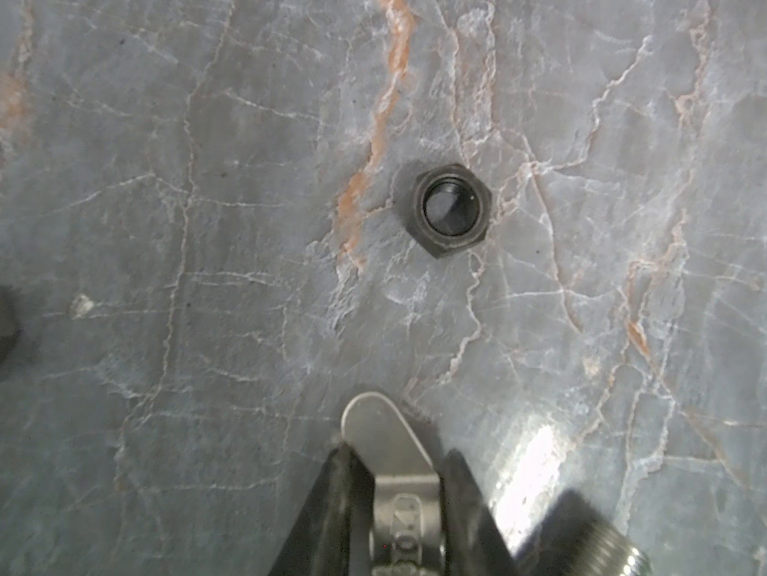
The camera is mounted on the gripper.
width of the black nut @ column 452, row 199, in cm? 2.0
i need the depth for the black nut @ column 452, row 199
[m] 0.111
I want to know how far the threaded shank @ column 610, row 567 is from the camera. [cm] 8.6
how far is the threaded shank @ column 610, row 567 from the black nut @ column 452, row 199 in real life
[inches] 3.5
